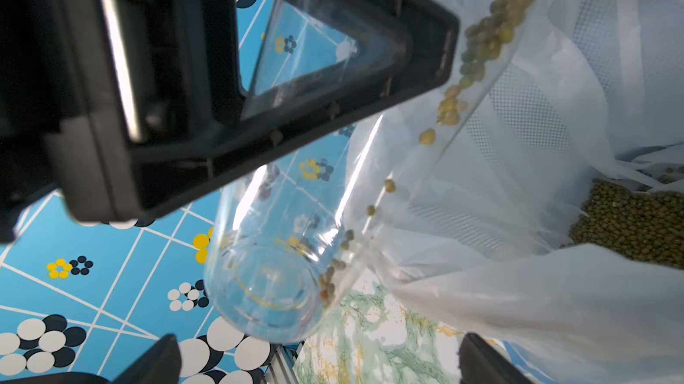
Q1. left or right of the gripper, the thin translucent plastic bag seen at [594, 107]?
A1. right

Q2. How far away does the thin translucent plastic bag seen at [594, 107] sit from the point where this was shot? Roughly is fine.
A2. around 250 mm

